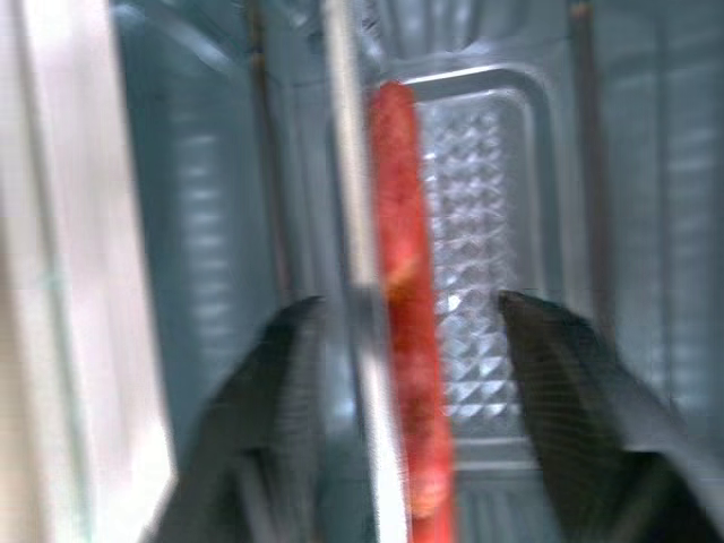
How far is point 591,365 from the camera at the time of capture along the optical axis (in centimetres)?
6.8

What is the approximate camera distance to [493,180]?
323mm

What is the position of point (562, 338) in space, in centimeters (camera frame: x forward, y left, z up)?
(7.4, -3.4, -1.1)

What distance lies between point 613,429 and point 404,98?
0.12m

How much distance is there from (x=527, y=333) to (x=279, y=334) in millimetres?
46

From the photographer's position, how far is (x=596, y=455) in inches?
2.43

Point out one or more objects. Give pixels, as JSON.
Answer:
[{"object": "sausage tray", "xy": [481, 272]}]

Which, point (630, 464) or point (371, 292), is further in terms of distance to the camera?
point (371, 292)

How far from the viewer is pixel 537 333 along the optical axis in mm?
80

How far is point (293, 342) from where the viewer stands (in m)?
0.08

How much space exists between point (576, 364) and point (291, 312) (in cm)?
5.3

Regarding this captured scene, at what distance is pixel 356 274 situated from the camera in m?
0.09

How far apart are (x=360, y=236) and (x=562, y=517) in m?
0.06

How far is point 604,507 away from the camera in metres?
0.06

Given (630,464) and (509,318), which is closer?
(630,464)

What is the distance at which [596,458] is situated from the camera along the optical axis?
0.202 feet

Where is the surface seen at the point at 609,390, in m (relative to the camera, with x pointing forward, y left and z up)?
(0.064, -0.037, -0.017)
